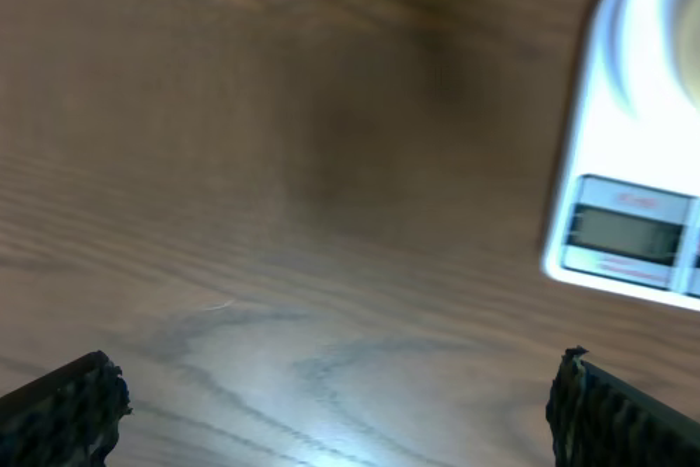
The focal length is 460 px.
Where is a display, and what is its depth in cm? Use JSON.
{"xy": [609, 232], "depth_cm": 25.5}
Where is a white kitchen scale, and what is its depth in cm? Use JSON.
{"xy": [668, 230], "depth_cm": 25.4}
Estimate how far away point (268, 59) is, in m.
0.283
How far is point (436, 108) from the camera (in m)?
0.280
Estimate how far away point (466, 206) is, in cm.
27.6
